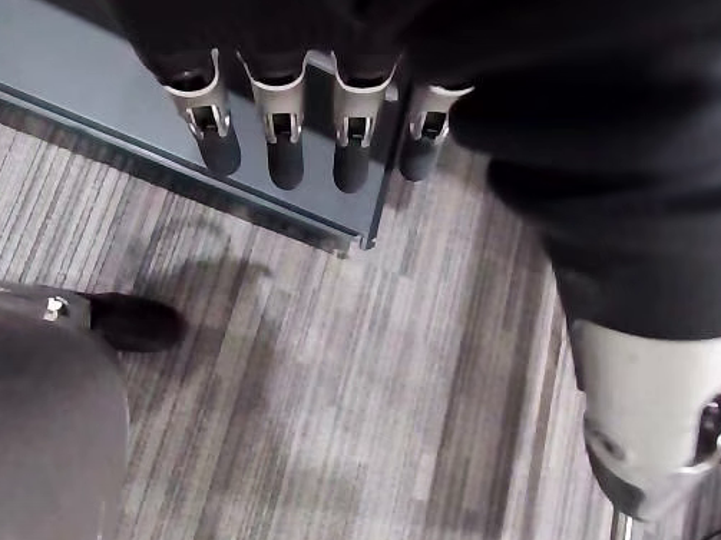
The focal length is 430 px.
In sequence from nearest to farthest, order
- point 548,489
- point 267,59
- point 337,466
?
point 267,59
point 337,466
point 548,489

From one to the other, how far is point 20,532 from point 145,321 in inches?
15.45

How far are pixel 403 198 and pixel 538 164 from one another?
671 mm

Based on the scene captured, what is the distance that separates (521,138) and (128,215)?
0.580 meters

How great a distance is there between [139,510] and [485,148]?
2.047ft

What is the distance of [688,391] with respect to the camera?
8.9cm

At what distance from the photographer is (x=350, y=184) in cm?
17.9

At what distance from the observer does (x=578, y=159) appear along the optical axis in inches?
2.56

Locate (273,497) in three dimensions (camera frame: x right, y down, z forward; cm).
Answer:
(-12.2, 31.9, 59.3)

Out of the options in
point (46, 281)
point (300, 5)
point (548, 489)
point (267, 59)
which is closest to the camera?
point (300, 5)

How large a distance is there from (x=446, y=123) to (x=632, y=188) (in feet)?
0.268

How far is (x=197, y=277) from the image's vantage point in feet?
1.893

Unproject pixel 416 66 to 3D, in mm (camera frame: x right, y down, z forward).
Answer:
(9, -33, 74)

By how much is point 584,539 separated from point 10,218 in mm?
1073

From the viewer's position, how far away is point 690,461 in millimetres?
106

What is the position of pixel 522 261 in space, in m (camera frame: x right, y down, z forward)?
(0.302, -0.016, 0.835)

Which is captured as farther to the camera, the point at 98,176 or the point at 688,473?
the point at 98,176

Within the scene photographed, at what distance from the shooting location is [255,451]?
0.588m

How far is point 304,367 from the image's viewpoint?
0.630 metres

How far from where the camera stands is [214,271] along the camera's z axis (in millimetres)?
587

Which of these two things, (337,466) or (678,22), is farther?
(337,466)

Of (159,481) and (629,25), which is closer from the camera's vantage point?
(629,25)

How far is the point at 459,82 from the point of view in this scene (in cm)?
7.2
